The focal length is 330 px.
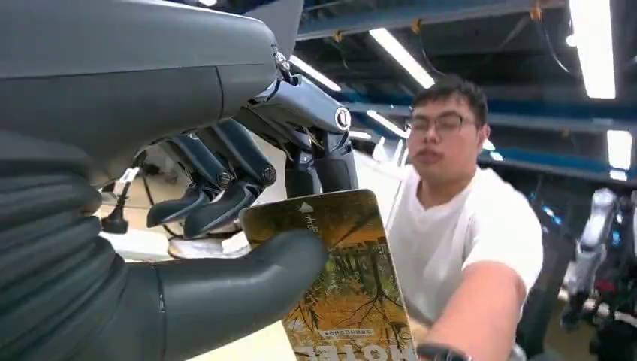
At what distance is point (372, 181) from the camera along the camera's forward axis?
1.851ft

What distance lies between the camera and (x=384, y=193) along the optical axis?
1.946 ft

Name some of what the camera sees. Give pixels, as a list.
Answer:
- yellow-green printed hotel card (349, 294)
